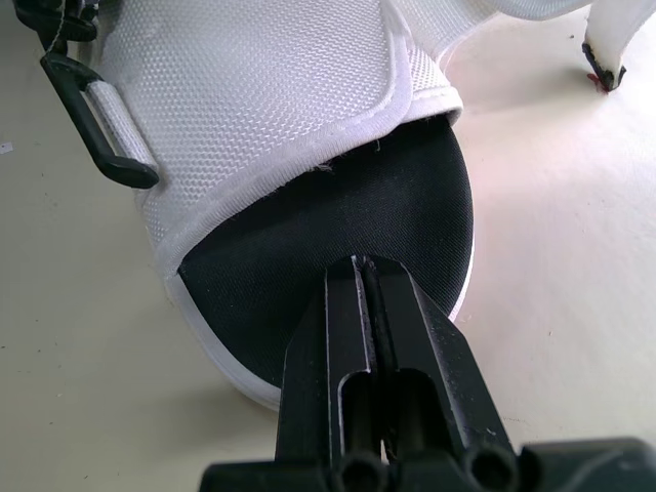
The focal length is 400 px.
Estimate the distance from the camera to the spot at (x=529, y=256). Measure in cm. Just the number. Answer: 12.7
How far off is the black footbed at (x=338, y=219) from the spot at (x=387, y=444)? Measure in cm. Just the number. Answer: 6.2
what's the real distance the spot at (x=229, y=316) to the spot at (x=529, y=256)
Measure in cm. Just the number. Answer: 9.4
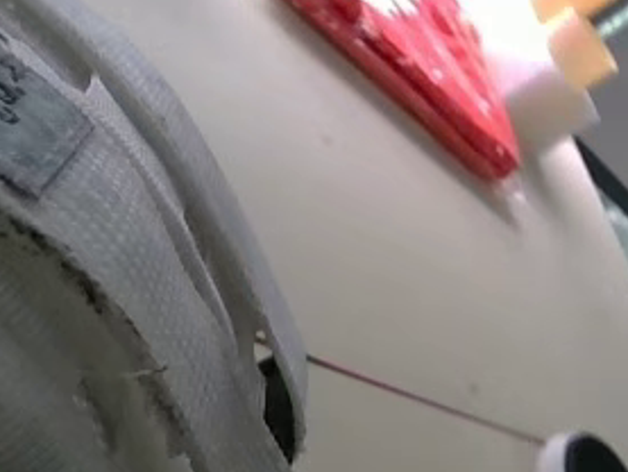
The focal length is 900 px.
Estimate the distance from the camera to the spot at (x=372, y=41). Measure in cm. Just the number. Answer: 47.8
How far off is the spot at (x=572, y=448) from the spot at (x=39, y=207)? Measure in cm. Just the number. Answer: 29.4
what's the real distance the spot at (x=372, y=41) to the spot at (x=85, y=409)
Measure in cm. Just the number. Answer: 42.6
